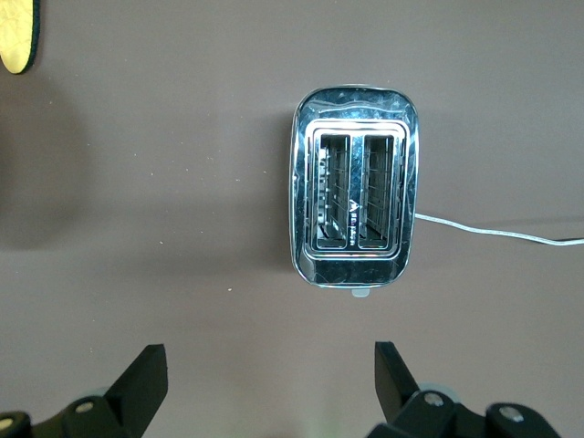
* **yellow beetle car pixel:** no yellow beetle car in this image
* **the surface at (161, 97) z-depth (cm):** 57
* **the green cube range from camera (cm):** no green cube in this image
